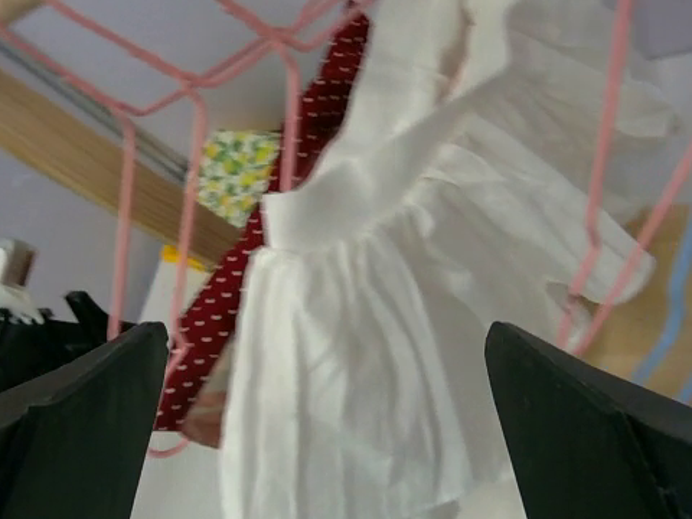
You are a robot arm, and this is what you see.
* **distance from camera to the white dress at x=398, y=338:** 302 millimetres
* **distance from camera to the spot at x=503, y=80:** 330 millimetres
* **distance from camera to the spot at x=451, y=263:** 316 millimetres
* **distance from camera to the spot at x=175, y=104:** 977 millimetres
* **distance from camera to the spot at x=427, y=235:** 320 millimetres
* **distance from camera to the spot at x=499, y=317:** 328 millimetres
